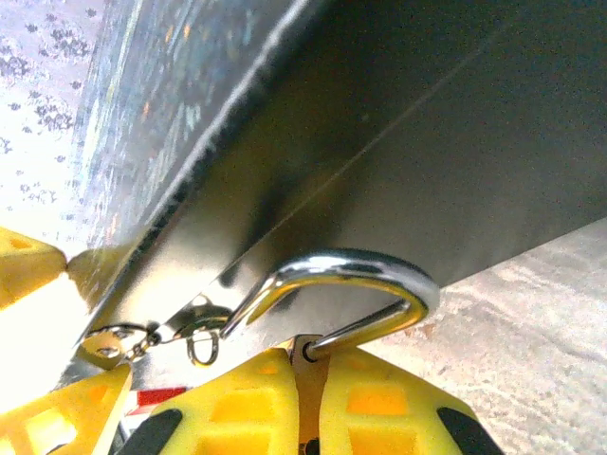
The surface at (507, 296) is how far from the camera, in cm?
9.2 centimeters or so.
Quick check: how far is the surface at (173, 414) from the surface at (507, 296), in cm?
8.0 centimeters
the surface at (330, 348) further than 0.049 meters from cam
Yep.
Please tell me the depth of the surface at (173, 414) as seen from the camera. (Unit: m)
Its depth is about 0.062 meters.
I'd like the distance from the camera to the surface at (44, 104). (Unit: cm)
About 53.1 centimeters.
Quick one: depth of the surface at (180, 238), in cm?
Approximately 5.1 centimeters.
